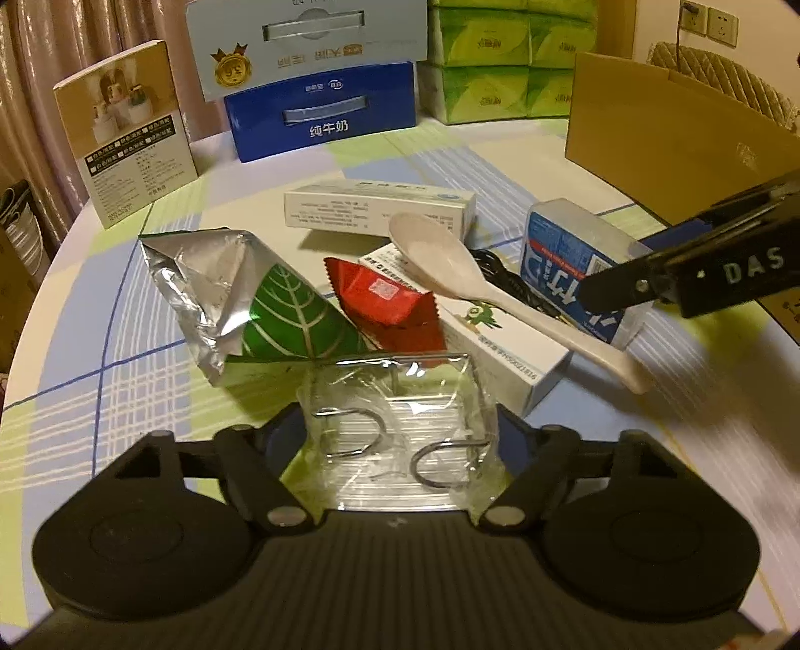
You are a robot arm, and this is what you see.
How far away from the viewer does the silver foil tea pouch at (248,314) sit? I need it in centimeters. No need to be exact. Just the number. 16
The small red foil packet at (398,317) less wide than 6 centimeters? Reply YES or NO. YES
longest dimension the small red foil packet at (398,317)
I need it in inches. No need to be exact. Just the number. 2
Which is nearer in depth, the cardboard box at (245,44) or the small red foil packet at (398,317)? small red foil packet
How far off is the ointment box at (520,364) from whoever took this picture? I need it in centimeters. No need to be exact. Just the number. 15
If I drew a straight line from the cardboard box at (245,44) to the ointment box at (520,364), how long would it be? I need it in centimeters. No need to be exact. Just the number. 40
